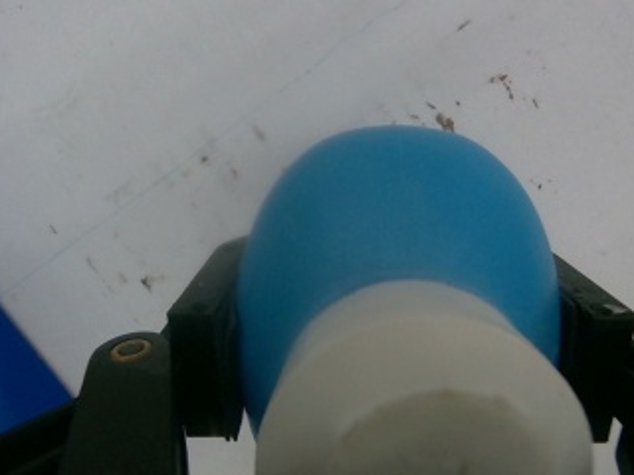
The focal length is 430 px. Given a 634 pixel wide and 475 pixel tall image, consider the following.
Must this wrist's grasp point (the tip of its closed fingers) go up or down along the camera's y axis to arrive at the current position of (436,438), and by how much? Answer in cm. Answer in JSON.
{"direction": "down", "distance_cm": 1.7}

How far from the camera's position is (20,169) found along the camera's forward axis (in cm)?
23.2

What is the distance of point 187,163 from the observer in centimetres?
22.5

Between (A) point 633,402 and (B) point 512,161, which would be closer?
(A) point 633,402

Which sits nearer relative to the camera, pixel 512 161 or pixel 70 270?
pixel 512 161

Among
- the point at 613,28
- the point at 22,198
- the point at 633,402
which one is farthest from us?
the point at 22,198

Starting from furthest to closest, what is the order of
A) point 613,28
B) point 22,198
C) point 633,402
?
1. point 22,198
2. point 613,28
3. point 633,402

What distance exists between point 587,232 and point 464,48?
113mm

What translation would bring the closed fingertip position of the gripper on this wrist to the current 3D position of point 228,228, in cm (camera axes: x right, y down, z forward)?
(-6.2, -1.1, 11.8)

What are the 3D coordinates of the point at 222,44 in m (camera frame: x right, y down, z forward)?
(-0.046, -0.096, 0.213)

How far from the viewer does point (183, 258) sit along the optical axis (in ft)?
0.77

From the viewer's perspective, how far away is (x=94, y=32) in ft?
0.71

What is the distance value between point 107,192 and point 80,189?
15mm

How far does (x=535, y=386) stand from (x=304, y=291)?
0.04 m

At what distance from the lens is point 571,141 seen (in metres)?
0.21

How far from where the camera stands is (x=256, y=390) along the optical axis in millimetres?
80

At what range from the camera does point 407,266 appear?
71 millimetres

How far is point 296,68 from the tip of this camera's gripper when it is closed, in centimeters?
13.8

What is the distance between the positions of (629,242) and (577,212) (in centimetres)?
3.2

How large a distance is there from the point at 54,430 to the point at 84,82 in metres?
0.20

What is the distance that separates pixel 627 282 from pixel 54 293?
0.31 meters

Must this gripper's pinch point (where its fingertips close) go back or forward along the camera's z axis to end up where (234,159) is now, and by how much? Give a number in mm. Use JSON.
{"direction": "forward", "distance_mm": 111}

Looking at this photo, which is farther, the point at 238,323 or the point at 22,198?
the point at 22,198

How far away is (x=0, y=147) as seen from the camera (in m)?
0.23

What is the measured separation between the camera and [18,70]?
0.22 meters

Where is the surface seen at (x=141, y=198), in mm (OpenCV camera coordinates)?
(-93, -20, 230)

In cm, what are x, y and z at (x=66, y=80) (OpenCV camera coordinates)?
(-12.8, -8.0, 22.2)
